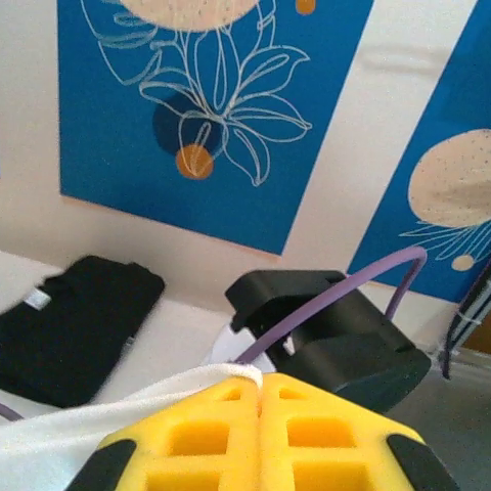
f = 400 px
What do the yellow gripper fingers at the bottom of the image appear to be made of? Flexible plastic or rubber
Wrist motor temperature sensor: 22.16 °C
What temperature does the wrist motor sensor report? The wrist motor sensor reports 22.16 °C.
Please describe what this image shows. A yellow two-fingered gripper holds a white item with a purple strap or cord nearby, in front of a black object, a folded black garment on a pale surface, and blue wall panels with floral line drawings.
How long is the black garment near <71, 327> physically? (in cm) 26.7 centimeters
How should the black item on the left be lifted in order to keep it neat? Support it from underneath, preserving its folds
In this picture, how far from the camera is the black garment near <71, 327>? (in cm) 59.3 centimeters
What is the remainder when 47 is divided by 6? Five
